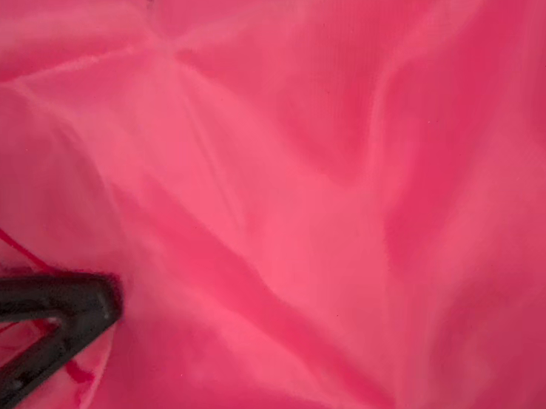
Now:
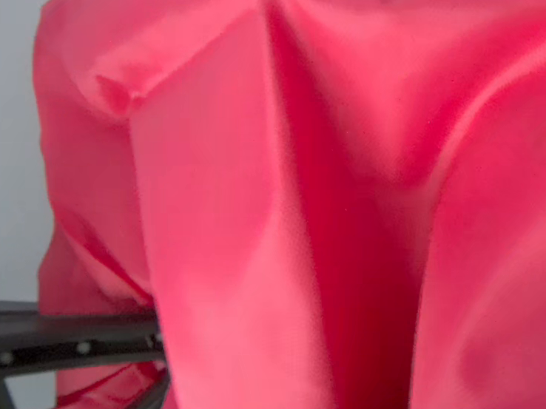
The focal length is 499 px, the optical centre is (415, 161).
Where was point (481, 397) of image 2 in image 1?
moved
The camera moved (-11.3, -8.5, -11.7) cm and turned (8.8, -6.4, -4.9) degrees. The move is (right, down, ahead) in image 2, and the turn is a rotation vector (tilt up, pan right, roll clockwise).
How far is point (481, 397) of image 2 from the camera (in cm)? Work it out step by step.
Match in image 1: it moved, so can't triangulate
Depth by eye ≈ 7.8 cm
